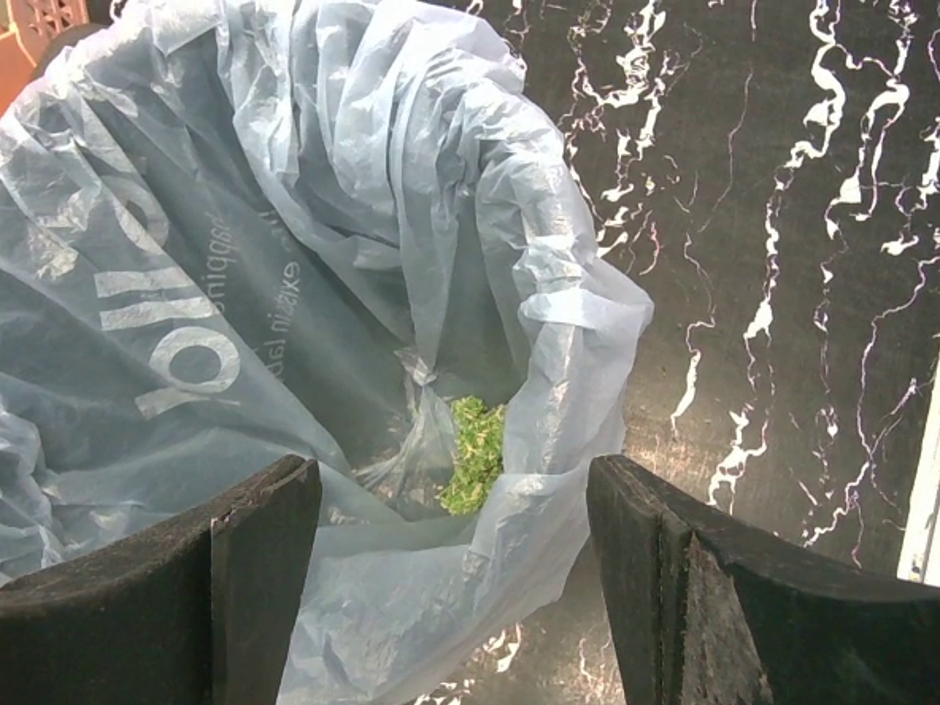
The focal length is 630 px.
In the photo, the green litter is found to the right of the gripper.
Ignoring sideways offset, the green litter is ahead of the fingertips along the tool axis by seventeen centimetres.
